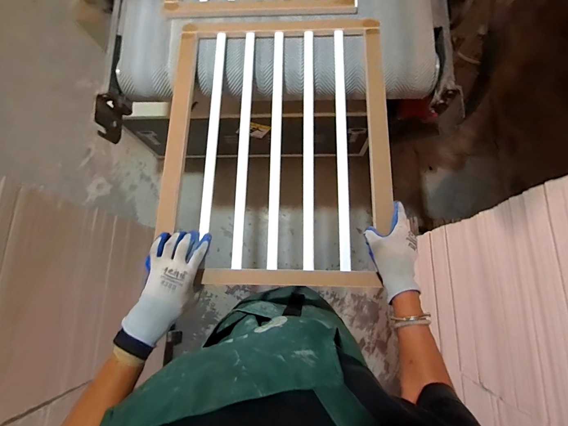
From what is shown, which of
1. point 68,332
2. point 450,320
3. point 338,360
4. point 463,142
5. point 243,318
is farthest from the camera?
point 463,142

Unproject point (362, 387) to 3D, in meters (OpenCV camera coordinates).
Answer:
(0.068, 0.152, 0.261)

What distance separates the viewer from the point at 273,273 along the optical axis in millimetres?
568

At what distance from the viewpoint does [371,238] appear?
21.50 inches

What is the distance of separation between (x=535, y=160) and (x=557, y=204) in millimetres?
1334

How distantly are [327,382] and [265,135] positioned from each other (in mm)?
508

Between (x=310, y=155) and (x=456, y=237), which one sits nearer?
(x=310, y=155)

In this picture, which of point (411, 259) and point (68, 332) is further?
point (68, 332)

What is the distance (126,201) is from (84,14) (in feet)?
3.04

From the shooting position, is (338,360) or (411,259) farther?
(411,259)

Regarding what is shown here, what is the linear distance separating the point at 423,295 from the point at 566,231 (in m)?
0.79

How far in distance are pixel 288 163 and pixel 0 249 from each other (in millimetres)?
575

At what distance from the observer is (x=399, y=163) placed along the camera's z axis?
5.177 feet

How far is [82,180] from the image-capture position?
67.75 inches

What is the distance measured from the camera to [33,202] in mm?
635

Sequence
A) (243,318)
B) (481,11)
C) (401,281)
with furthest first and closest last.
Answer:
(481,11)
(243,318)
(401,281)

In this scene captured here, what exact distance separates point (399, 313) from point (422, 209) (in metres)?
1.20

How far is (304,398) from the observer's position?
256mm

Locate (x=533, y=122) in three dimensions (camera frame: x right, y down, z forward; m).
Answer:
(1.410, -0.515, 1.697)

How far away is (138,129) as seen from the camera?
4.291 ft

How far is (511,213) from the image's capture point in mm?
696

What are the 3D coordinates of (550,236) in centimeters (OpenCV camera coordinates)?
(51.6, 4.5, 58.1)

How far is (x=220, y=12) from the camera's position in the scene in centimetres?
75.3
